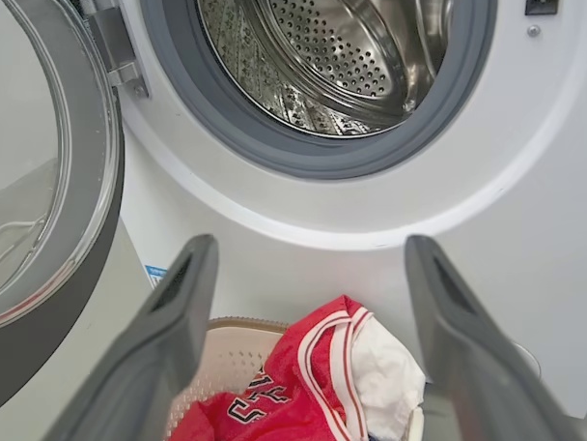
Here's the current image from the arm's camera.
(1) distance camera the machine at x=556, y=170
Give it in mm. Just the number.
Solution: 388
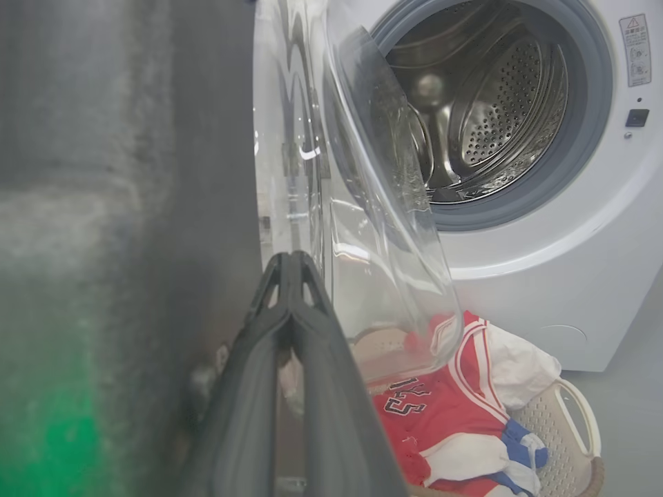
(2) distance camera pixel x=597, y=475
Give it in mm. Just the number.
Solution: 383
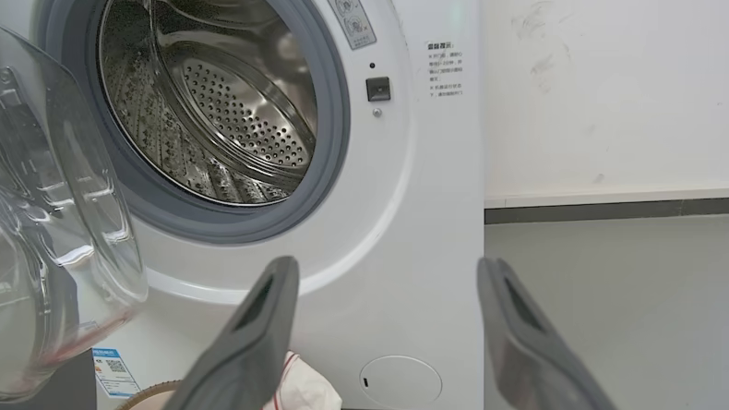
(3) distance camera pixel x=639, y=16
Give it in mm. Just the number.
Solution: 883
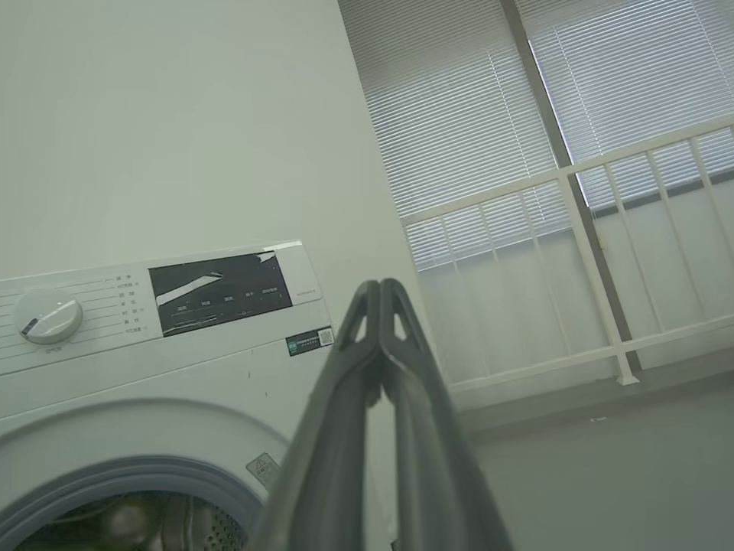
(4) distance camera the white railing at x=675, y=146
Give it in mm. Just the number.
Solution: 1355
